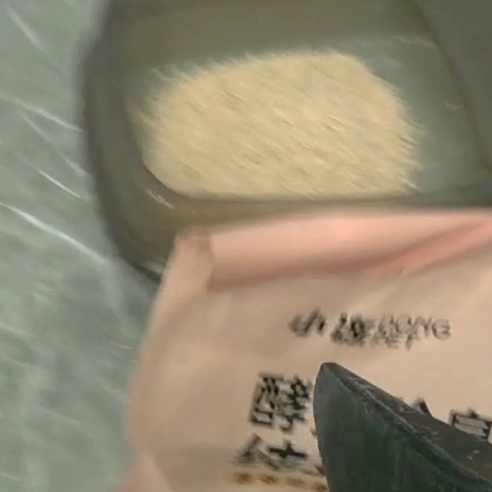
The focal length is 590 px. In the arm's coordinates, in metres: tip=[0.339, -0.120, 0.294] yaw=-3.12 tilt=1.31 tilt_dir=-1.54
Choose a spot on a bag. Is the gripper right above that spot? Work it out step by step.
Bag: at (453, 312)
Spot straight below the gripper: (167, 451)
Gap right in the image ≈ 0.113 m
Gap up in the image ≈ 0.047 m
Image right, in the arm's axes = (cos(yaw), sin(yaw)) = (cos(-3.12), sin(-3.12)) = (-1.000, -0.022)
Image up, in the arm's axes = (-sin(yaw), cos(yaw)) = (0.022, -1.000)
Move = gap right · image right + gap up · image up = 0.113 · (-1.000, -0.022) + 0.047 · (0.022, -1.000) = (-0.112, -0.049) m
Goal = tip + move = (0.339, -0.120) + (-0.112, -0.049) = (0.227, -0.169) m
Distance to move = √((-0.112)² + (-0.049)²) = 0.122 m
Lined up (within 0.02 m)? 0.122 ≥ 0.02, so no
